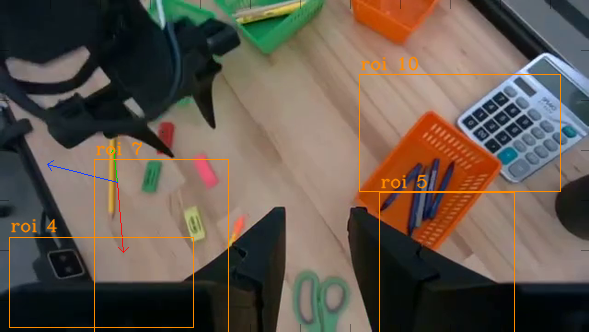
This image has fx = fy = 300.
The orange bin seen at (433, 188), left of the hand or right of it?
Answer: right
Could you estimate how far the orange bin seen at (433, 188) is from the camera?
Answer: 41.0 centimeters
